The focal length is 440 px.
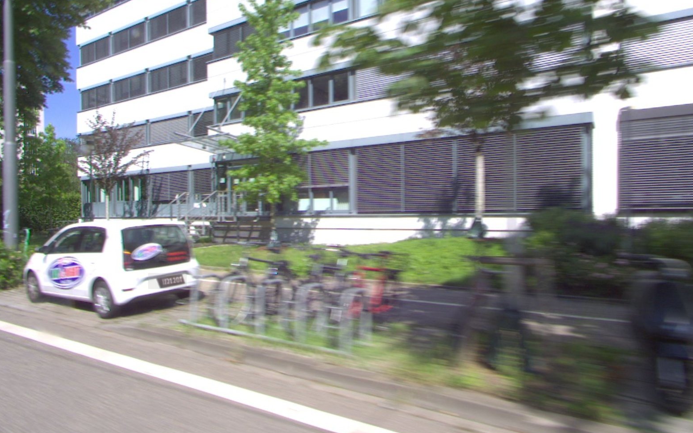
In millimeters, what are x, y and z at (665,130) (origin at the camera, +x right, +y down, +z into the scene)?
(9727, -2522, 13106)

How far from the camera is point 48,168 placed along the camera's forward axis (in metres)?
27.8

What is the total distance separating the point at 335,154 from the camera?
18264 millimetres

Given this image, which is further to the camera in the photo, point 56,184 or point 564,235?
point 56,184

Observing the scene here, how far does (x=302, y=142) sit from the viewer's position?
15.4 metres

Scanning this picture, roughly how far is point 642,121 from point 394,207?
836 centimetres

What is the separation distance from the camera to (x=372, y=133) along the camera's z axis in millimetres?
16744

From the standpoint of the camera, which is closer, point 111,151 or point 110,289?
point 110,289

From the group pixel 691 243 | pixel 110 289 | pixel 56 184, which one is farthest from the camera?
pixel 56 184

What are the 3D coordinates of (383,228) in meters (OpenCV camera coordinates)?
(1.43, 0.44, 16.64)

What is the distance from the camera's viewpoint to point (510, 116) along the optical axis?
413cm

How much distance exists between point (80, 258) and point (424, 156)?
38.0 feet

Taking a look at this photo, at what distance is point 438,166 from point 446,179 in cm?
55

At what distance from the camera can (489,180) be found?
14725mm

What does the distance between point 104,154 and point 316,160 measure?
13.7 metres

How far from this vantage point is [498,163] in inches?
571

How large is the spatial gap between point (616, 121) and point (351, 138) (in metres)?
9.13

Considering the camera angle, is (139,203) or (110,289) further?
(139,203)

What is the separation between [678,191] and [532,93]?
39.2 ft

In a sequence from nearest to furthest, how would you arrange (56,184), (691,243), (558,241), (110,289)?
(110,289)
(691,243)
(558,241)
(56,184)

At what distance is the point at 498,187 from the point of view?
14.4 meters

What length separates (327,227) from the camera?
18093 millimetres

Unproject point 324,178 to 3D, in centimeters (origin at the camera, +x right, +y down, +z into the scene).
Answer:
(-93, -156, 1861)
